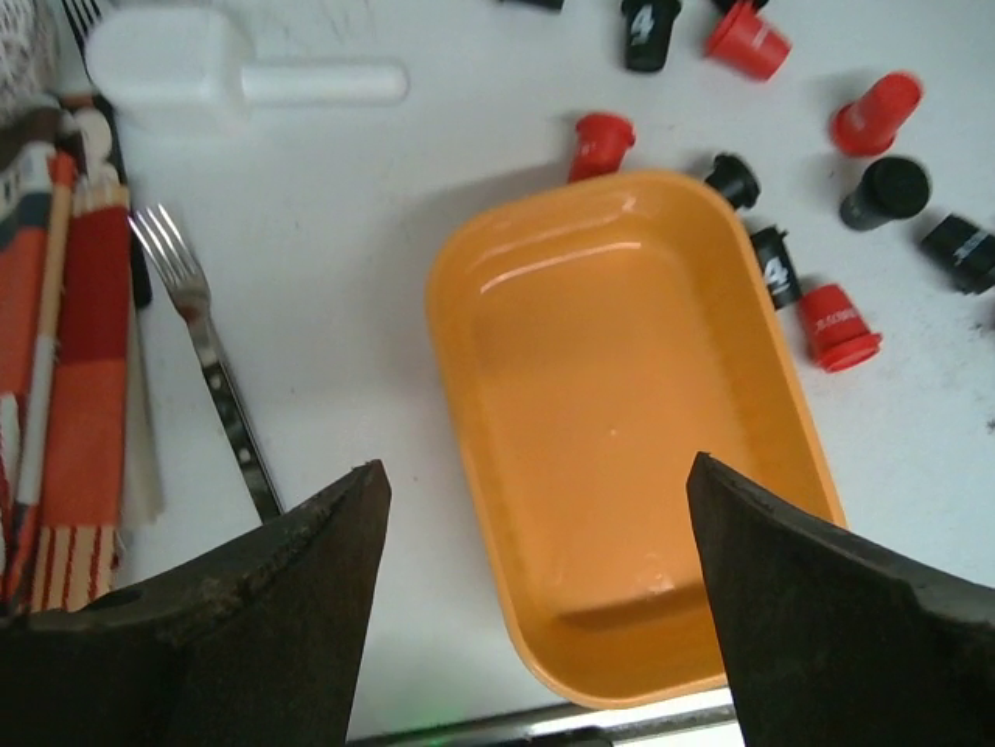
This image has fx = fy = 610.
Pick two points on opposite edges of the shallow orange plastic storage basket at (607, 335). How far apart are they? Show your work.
True size ≈ 24.1 cm
Opposite edges: (573, 186), (705, 687)
Size in pixels = √((705 − 573)² + (687 − 186)²) = 518 px
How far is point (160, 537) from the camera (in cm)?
35.3
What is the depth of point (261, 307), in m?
0.370
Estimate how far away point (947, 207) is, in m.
0.361
